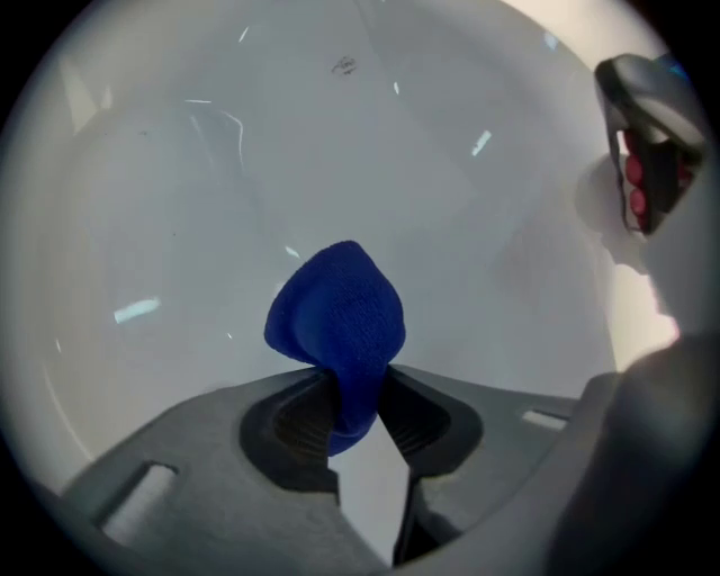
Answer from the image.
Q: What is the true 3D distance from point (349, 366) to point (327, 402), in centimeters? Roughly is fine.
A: Looks like 2 cm.
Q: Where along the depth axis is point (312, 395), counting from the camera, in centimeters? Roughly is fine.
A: About 7 cm from the camera.
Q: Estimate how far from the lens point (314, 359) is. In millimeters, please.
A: Depth: 93 mm.
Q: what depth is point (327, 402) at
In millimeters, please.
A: The camera is 77 mm from point (327, 402).
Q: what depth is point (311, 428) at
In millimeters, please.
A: Close to 63 mm.
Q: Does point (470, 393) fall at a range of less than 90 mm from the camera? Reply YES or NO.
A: YES
